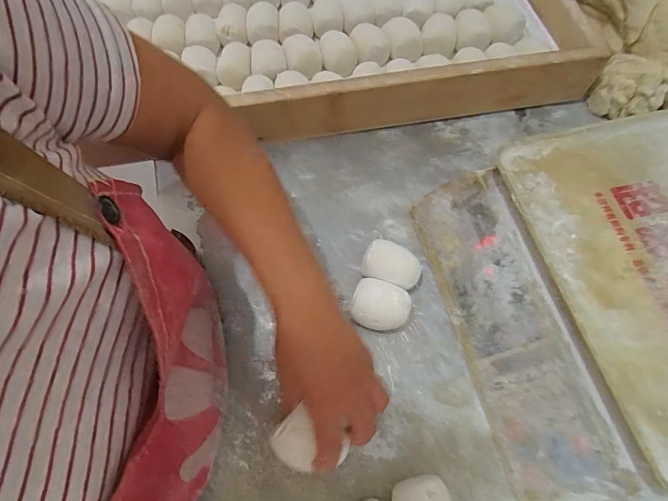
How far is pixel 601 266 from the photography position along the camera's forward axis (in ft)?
1.191

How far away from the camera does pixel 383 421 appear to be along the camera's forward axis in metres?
0.399

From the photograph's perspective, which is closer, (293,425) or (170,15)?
(293,425)

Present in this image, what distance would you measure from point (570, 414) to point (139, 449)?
1.121ft

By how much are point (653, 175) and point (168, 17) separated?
66.7cm

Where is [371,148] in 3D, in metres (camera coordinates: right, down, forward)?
(0.052, -0.141, 0.545)

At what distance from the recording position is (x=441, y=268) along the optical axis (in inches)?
17.67

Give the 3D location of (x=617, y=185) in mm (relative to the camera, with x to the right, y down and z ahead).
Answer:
(286, -65, 400)

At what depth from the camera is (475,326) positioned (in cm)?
41.2

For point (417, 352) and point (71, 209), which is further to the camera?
point (417, 352)

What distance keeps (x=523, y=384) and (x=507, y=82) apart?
1.241 feet

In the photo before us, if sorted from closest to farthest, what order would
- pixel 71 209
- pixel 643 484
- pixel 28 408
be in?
pixel 28 408 → pixel 71 209 → pixel 643 484

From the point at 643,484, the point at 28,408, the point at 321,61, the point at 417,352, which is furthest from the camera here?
the point at 321,61

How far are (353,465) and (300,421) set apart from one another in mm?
88

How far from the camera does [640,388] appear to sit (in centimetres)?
31.9

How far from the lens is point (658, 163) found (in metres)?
0.412

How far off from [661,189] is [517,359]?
226mm

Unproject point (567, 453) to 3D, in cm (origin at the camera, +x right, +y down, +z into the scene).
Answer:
(20.2, 17.5, 34.2)

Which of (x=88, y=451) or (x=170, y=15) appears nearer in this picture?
(x=88, y=451)

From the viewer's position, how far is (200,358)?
34.9cm

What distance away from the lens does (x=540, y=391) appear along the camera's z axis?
36.3 cm

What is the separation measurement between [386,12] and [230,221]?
45.6 centimetres

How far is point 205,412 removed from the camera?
341 millimetres
